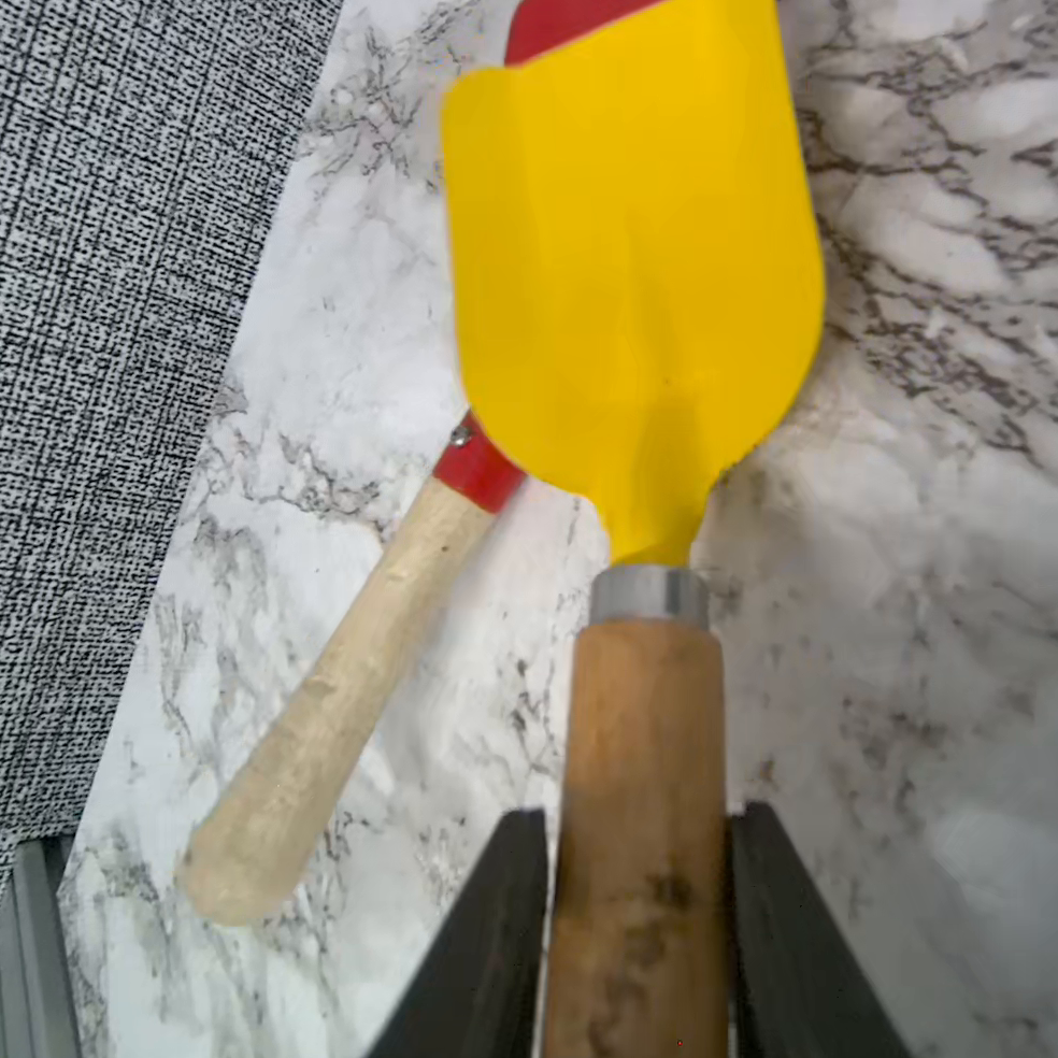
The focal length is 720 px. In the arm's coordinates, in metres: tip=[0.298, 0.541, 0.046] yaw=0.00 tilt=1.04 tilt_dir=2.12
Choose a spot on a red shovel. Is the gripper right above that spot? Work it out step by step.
Red shovel: pixel (254, 841)
Where the gripper would land: (759, 835)
Offset right in the picture ≈ -0.090 m
Offset up in the picture ≈ -0.005 m
Picture right, in the arm's axes = (cos(yaw), sin(yaw)) = (cos(0.00), sin(0.00)) = (1.000, 0.000)
Picture up, in the arm's axes = (-sin(yaw), cos(yaw)) = (0.000, 1.000)
Move = offset right × picture right + offset up × picture up = -0.090 × (1.000, 0.000) + (-0.005) × (0.000, 1.000) = (-0.090, -0.005) m
New position = tip + move = (0.298, 0.541) + (-0.090, -0.005) = (0.208, 0.536) m
Length of the move = √((-0.090)² + (-0.005)²) = 0.090 m
Lined up (within 0.02 m)? 0.090 ≥ 0.02, so no
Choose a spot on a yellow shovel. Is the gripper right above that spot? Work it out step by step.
Yellow shovel: pixel (627, 190)
Where the gripper would land: (759, 835)
Offset right in the picture ≈ 0.004 m
Offset up in the picture ≈ 0.093 m
Picture right, in the arm's axes = (cos(yaw), sin(yaw)) = (cos(0.00), sin(0.00)) = (1.000, 0.000)
Picture up, in the arm's axes = (-sin(yaw), cos(yaw)) = (0.000, 1.000)
Move = offset right × picture right + offset up × picture up = 0.004 × (1.000, 0.000) + 0.093 × (0.000, 1.000) = (0.004, 0.093) m
New position = tip + move = (0.298, 0.541) + (0.004, 0.093) = (0.302, 0.634) m
Length of the move = √(0.004² + 0.093²) = 0.093 m
Lined up (within 0.02 m)? 0.093 ≥ 0.02, so no
